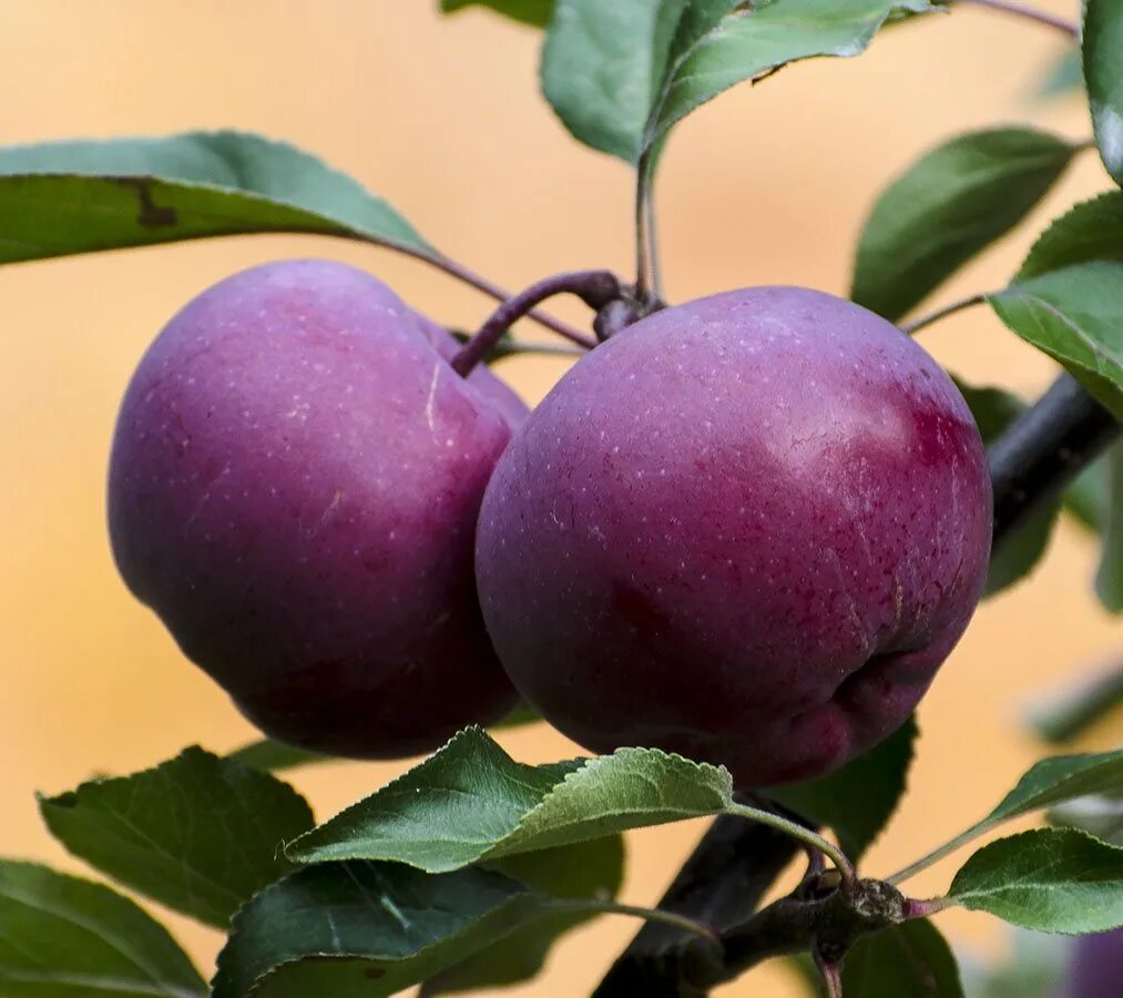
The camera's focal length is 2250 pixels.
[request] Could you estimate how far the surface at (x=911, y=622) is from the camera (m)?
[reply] 0.313m
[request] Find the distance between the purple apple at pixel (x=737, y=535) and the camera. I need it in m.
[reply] 0.300m
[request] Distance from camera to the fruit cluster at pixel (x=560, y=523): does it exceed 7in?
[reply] yes
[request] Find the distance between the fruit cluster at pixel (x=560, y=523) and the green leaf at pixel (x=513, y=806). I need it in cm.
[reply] 4.1cm
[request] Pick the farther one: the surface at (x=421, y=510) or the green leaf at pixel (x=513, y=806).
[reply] the surface at (x=421, y=510)
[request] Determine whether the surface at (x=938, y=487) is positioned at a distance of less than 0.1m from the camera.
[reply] no
